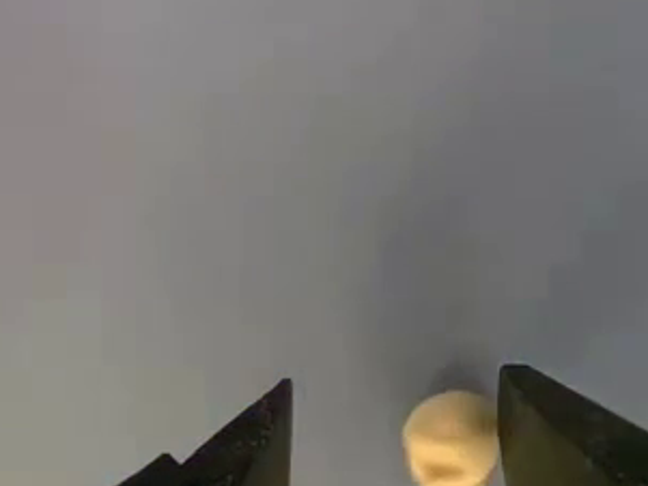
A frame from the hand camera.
Operator: How far away from the viewer does pixel <209, 162> sit, in metres? Digits only.
Robot: 0.120
Operator: Which is the more distant of pixel <614, 469> and pixel <283, 325>?
Robot: pixel <283, 325>
Operator: how far is pixel <487, 472> from pixel <614, 469> in real life
I need it in metres. Digits only.
Robot: 0.044
Operator: Can you tell how far pixel <334, 297> is from the camera, in metres? Digits only.
Robot: 0.121
Operator: depth of pixel <367, 18>
I need it in metres. Digits only.
Robot: 0.110
Operator: How far from pixel <209, 162> is pixel <334, 297>, in metres? Digits only.
Robot: 0.032
Operator: how far pixel <494, 145> from pixel <367, 18>
I need it in metres. Digits only.
Robot: 0.028
